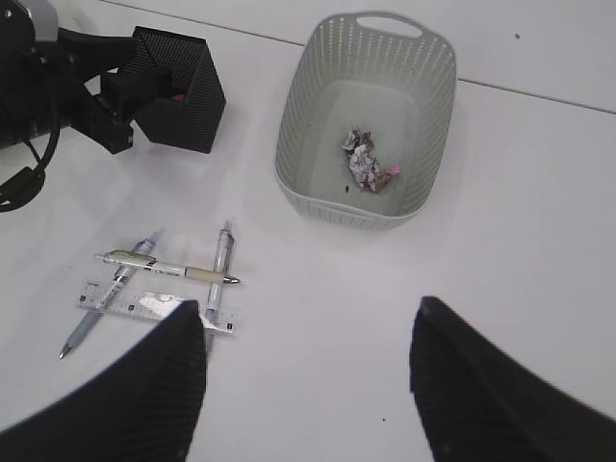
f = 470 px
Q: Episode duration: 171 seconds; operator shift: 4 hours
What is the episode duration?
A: 171 seconds
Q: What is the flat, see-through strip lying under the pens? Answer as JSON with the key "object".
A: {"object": "ruler"}
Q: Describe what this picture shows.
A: A robot gripper is above a white surface holding a pale grey-green basket with a small crumpled item inside, a black mesh holder, some pens and a clear ruler, with part of a black robot arm at the left.
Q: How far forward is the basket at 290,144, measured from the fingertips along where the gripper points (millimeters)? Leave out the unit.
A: 374
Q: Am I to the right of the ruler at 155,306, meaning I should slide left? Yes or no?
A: yes
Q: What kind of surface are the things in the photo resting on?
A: They are resting on a plain white surface.
